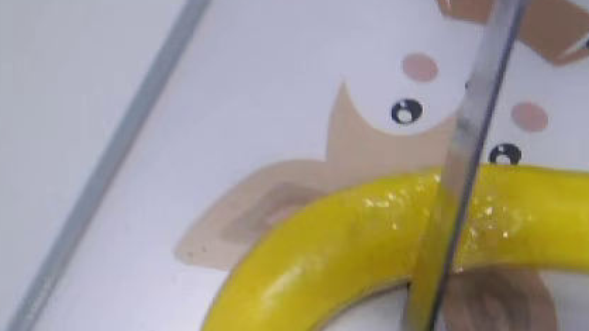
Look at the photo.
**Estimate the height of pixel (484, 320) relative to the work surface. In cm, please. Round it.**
0

